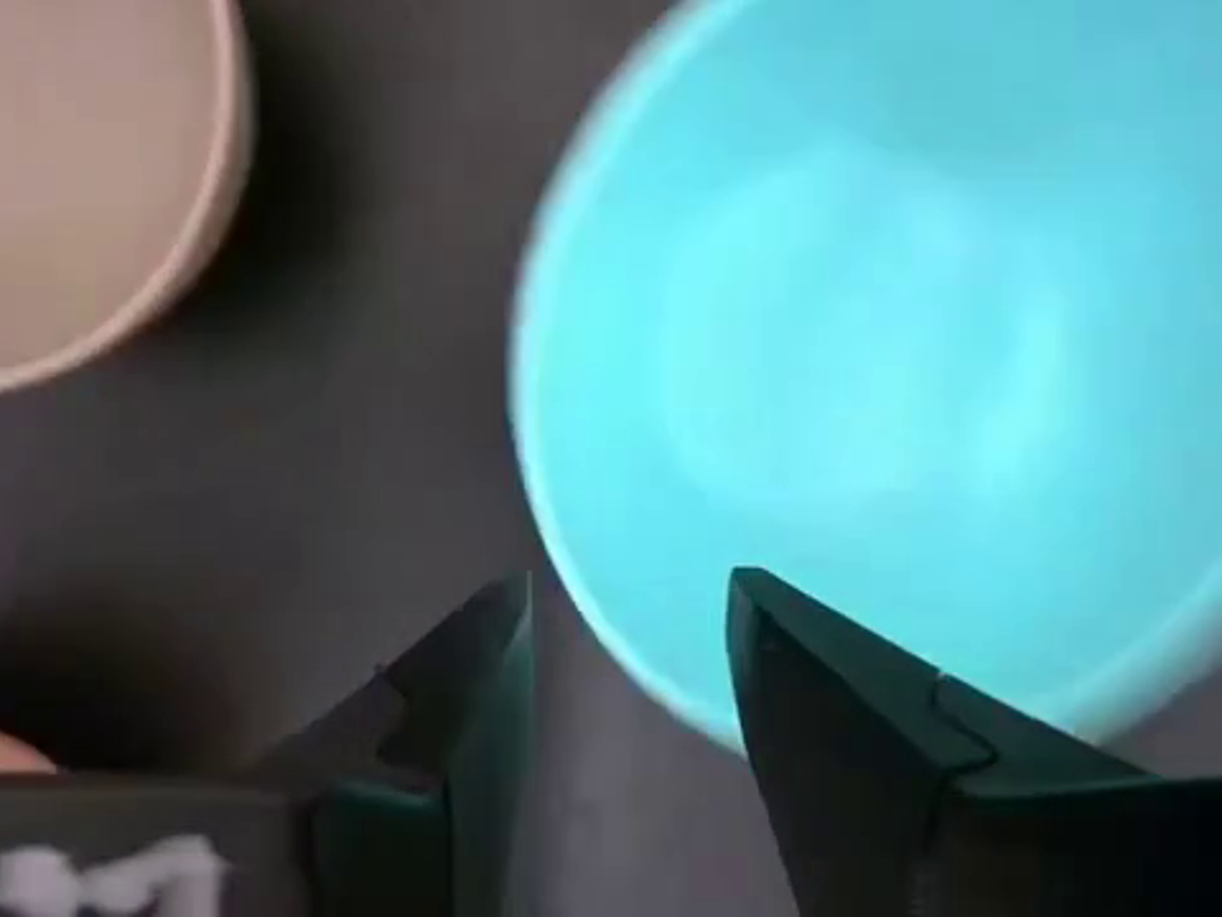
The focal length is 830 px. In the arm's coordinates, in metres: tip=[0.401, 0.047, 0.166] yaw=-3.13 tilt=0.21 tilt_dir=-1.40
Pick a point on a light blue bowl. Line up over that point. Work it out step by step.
Light blue bowl: pixel (933, 347)
Spot straight below the gripper: (608, 493)
Gap right in the picture ≈ 0.086 m
Gap up in the picture ≈ 0.032 m
Picture right, in the arm's axes = (cos(yaw), sin(yaw)) = (cos(-3.13), sin(-3.13)) = (-1.000, -0.012)
Picture up, in the arm's axes = (-sin(yaw), cos(yaw)) = (0.012, -1.000)
Move = gap right × picture right + gap up × picture up = 0.086 × (-1.000, -0.012) + 0.032 × (0.012, -1.000) = (-0.086, -0.033) m
Target = tip + move = (0.401, 0.047) + (-0.086, -0.033) = (0.315, 0.014) m
Distance to move = √((-0.086)² + (-0.033)²) = 0.092 m
Lined up to begin with (within 0.02 m)? 0.092 ≥ 0.02, so no
